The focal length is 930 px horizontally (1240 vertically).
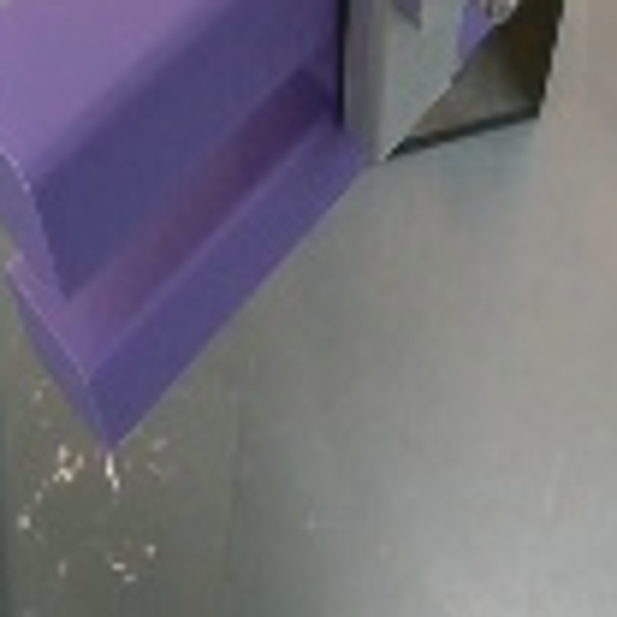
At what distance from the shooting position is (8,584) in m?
0.281

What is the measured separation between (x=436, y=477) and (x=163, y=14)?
8.23 inches

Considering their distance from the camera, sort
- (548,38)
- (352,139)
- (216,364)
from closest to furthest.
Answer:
(352,139)
(216,364)
(548,38)

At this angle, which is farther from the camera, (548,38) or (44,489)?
(548,38)

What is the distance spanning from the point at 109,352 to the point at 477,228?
0.770ft

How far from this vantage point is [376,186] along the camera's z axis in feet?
1.159

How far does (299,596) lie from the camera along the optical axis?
0.923 feet

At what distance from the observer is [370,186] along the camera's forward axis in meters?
0.353

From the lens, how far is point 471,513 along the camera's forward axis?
29.5 centimetres

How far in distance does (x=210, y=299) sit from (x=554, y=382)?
7.82 inches

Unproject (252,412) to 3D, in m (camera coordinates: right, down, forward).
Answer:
(-0.019, 0.025, 0.309)

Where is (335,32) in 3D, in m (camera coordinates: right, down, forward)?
(0.004, -0.030, 0.134)

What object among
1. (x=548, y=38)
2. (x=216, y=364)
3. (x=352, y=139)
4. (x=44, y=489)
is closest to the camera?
(x=352, y=139)

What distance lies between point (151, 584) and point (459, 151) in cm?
17.1

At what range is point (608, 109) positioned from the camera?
37.3 cm

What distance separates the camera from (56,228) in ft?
0.350

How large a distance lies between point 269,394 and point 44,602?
86mm

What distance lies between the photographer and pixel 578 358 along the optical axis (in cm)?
32.0

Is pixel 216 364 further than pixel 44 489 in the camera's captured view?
Yes

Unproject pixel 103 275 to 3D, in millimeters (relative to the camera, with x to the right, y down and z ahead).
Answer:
(-30, -4, 134)

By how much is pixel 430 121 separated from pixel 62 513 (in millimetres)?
175

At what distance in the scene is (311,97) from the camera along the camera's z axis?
0.146 m

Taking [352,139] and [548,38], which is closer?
[352,139]
